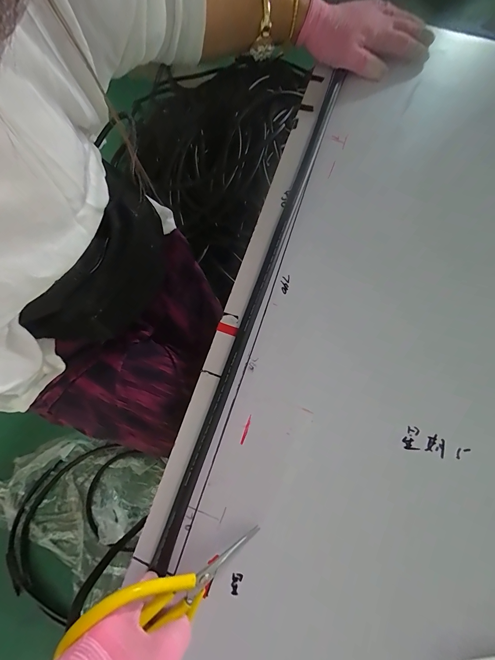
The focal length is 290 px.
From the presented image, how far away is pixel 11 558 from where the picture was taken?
882mm

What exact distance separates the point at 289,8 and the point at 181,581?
633 mm

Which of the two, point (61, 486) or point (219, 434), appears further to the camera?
point (61, 486)

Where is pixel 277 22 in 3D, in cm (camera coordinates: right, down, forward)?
(4.1, -41.3, 38.3)

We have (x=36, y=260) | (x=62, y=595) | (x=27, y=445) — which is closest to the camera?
(x=36, y=260)

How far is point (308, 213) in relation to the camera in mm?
537

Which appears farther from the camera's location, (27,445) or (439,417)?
(27,445)

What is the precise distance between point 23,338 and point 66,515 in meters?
0.910

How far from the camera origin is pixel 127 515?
88.4 cm

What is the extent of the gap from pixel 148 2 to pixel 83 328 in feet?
1.117

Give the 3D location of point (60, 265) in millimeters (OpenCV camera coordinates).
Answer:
(-177, -61, 271)

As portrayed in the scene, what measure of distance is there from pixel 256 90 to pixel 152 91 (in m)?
0.520

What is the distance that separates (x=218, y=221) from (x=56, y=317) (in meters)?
0.699

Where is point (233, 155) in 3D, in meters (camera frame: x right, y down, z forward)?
(-0.049, -0.595, 0.974)

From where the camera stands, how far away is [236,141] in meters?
0.992

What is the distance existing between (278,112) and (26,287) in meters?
1.118

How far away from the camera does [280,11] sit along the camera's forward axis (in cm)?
36.9

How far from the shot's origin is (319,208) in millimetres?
508

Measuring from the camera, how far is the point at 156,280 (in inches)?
16.57

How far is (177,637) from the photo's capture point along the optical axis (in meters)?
0.223

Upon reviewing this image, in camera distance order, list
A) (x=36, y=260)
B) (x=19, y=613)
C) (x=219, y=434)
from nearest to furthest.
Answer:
(x=36, y=260), (x=219, y=434), (x=19, y=613)

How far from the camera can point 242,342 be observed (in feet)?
1.007
